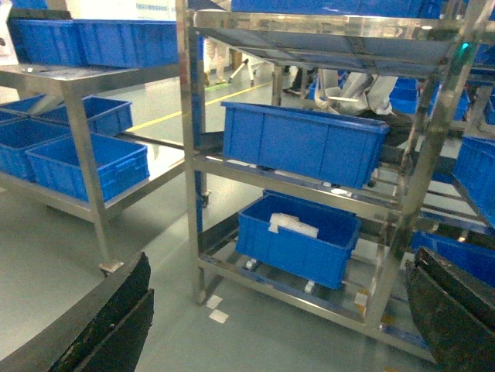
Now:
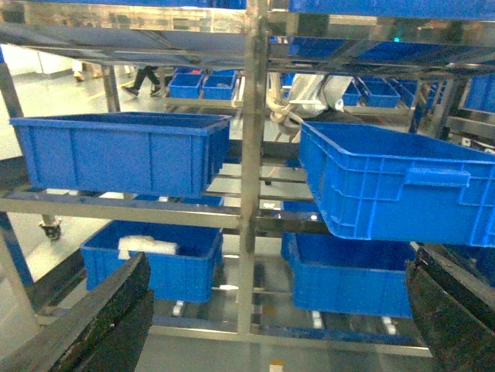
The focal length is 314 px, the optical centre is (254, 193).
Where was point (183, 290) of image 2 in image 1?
[317, 272]
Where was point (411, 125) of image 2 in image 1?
out of view
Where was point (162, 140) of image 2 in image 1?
[339, 132]
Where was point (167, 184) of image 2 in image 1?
[334, 172]
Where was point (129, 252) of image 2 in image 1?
[278, 226]
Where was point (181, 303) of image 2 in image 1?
[312, 283]
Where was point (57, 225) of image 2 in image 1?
[207, 196]
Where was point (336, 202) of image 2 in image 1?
out of view
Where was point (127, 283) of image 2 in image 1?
on the gripper
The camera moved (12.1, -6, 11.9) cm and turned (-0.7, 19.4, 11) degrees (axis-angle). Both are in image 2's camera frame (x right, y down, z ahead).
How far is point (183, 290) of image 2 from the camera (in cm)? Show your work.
In image 1: (317, 272)
Lens distortion: small
With the camera's turn undone = (317, 272) rotated by (0.7, -19.4, -11) degrees = (224, 264)
Disparity in x = 224 − 183 = 41 px
Pixels from centre = 224 − 254 = -30 px
Depth = (focal length × move right − pixels from centre × move ahead) / disparity = (314 × 12.1 − (-30) × 11.9) / 41 = (3799.4 − (-357)) / 41 = 4156.4 / 41 = 101.4 cm
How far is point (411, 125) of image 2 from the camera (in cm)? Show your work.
In image 1: out of view, so can't triangulate
Depth ≈ 131.1 cm
